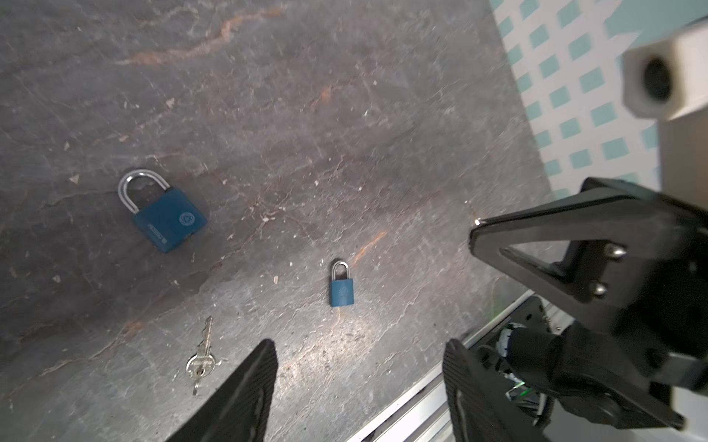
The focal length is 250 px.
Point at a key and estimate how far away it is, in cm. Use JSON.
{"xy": [200, 364], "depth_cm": 19.9}
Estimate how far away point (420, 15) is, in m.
0.40
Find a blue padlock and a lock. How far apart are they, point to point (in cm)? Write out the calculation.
Blue padlock: at (170, 218), depth ~ 19.5 cm
Lock: at (340, 286), depth ~ 25.1 cm
Offset in the image plane ~ 14.6 cm
Depth offset = 25.1 - 19.5 = 5.6 cm
Total distance = sqrt(offset in the image plane**2 + depth offset**2) = sqrt(14.6**2 + 5.6**2) = 15.6 cm
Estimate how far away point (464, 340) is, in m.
0.33
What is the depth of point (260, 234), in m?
0.24
